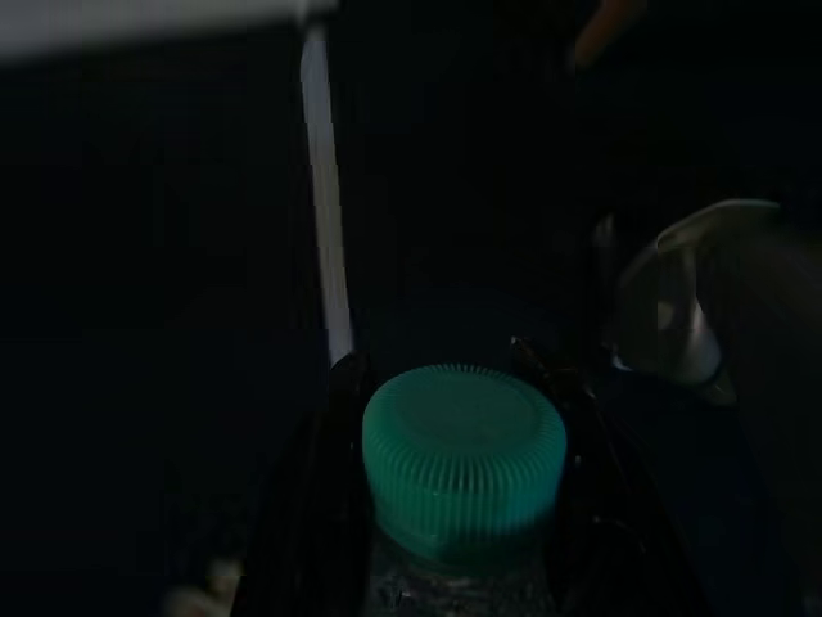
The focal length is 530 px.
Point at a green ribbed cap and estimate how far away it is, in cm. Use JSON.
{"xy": [464, 442], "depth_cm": 6.6}
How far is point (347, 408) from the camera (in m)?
0.08
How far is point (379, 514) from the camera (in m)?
0.07
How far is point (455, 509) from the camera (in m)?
0.06
